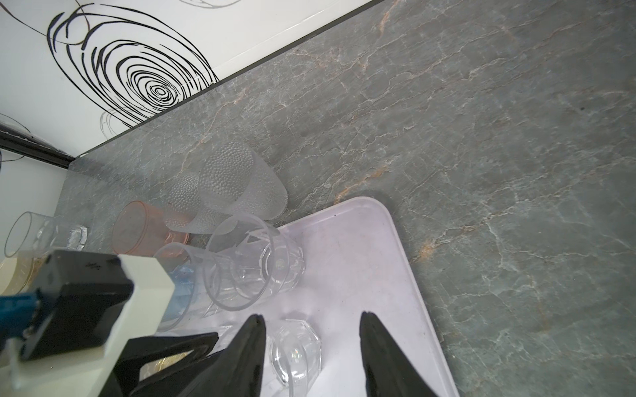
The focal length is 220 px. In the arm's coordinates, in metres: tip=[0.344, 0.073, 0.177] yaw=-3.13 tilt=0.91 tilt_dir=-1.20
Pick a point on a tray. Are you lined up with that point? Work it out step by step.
Tray: pixel (358, 275)
Spot straight below the gripper: (372, 301)
Gap right in the picture ≈ -0.012 m
Gap up in the picture ≈ 0.025 m
Picture right, in the arm's axes = (cos(yaw), sin(yaw)) = (cos(-3.13), sin(-3.13)) = (-1.000, -0.012)
Picture up, in the arm's axes = (-sin(yaw), cos(yaw)) = (0.012, -1.000)
Move = gap right * picture right + gap up * picture up = -0.012 * (-1.000, -0.012) + 0.025 * (0.012, -1.000) = (0.012, -0.025) m
New position = tip + move = (0.344, 0.073) + (0.012, -0.025) = (0.356, 0.048) m
Length of the move = sqrt(0.012^2 + (-0.025)^2) = 0.028 m
Lined up (within 0.02 m)? 0.028 >= 0.02, so no
